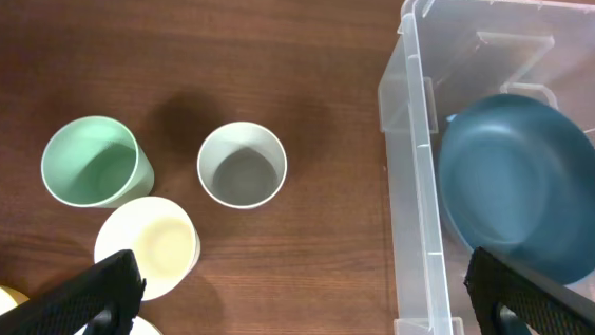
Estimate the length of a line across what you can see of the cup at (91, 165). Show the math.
Physical size ≈ 8.5 cm
Endpoints: (46, 184), (138, 146)
Size in the image = sqrt((138 - 46)^2 + (184 - 146)^2) = 100 px
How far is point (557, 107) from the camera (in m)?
0.45
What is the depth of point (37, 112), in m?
0.38
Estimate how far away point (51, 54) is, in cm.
40.2
